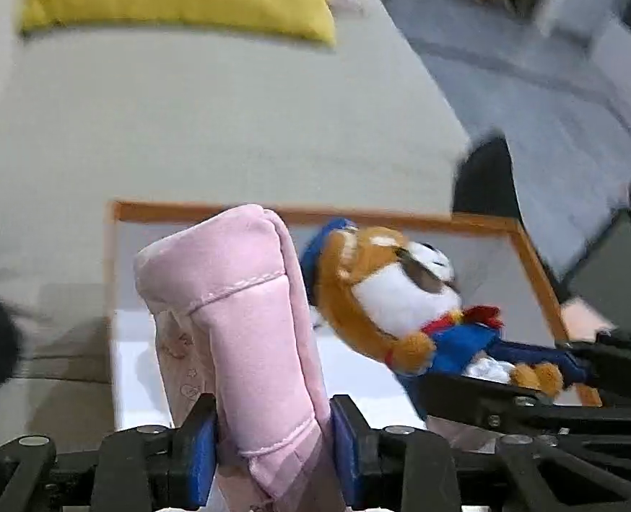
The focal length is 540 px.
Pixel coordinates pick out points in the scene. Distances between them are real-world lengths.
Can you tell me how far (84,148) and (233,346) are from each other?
439 millimetres

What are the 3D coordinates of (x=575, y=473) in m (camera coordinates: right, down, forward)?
(0.045, 0.036, 0.079)

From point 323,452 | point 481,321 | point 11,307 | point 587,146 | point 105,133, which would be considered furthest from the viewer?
point 587,146

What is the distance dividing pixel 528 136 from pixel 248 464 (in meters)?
1.812

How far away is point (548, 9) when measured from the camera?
251.6 centimetres

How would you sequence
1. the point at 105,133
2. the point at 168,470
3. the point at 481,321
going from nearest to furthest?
the point at 168,470 < the point at 481,321 < the point at 105,133

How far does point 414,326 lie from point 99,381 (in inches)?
9.30

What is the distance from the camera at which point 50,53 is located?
58.6cm

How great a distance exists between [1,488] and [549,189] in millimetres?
1656

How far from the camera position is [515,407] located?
0.180 meters

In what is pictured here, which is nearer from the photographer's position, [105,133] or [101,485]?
[101,485]

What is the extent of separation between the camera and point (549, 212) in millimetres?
1442

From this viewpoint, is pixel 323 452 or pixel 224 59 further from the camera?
pixel 224 59

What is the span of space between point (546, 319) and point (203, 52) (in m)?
0.512

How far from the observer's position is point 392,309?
21.9 centimetres

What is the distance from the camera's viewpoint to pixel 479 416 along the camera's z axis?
189 mm

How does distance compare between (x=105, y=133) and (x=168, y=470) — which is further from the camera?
(x=105, y=133)

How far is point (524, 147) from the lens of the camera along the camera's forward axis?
1.644m

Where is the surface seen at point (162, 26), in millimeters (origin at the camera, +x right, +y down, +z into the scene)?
(-200, -311, 660)

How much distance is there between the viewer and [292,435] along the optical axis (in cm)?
12.5

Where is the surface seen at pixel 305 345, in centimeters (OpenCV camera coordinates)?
(-0.2, 2.2, 13.3)

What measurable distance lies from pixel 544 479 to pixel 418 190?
20.76 inches

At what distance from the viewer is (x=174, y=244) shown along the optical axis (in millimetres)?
124
